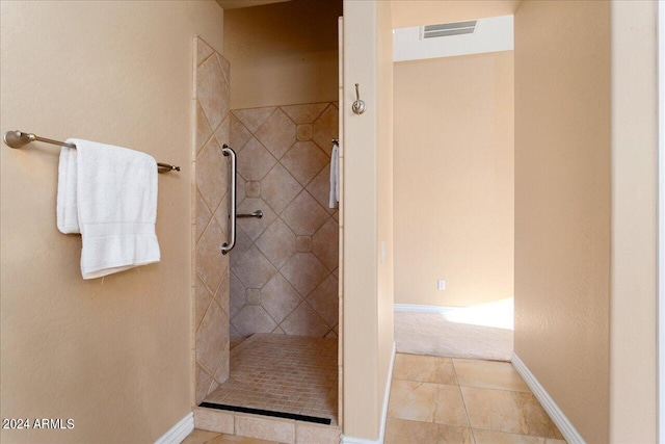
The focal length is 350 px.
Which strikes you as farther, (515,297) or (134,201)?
(515,297)

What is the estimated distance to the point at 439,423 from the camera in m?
1.81

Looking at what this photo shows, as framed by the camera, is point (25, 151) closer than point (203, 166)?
Yes

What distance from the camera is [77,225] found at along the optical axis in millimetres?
1103

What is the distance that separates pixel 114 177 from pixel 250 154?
1.79 m

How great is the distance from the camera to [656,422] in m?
1.33

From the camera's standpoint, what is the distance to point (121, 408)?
4.39ft

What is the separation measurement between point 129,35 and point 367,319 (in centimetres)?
152

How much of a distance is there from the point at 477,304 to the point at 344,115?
3.24 meters

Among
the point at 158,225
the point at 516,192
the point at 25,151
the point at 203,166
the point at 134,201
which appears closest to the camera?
the point at 25,151

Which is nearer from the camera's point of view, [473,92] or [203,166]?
[203,166]

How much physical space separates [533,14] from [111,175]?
2.47 meters

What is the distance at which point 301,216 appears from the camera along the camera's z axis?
9.35 ft

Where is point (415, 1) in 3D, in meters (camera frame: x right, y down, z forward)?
(0.54, -1.44, 2.25)

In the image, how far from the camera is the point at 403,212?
164 inches

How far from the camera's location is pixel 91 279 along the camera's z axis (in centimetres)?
122

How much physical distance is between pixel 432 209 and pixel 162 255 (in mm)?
3208

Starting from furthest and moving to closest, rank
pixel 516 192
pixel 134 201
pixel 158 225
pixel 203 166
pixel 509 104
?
pixel 509 104 → pixel 516 192 → pixel 203 166 → pixel 158 225 → pixel 134 201

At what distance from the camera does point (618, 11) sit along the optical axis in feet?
4.36

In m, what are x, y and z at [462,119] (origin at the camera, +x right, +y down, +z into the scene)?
(1.50, -1.19, 3.98)

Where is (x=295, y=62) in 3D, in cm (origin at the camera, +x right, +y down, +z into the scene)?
(-30, -129, 280)

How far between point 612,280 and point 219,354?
1907 mm

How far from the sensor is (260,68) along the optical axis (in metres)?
2.87
